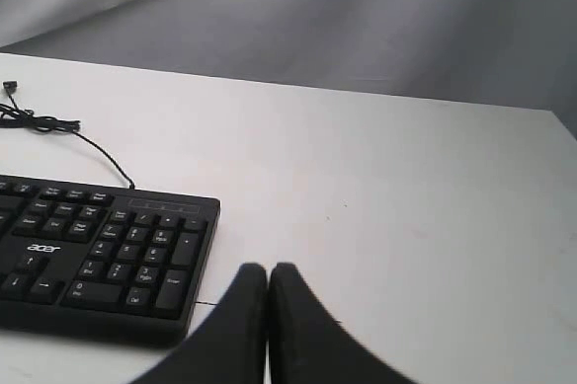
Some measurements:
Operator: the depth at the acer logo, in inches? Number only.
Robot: 13.6
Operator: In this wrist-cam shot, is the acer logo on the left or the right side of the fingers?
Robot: left
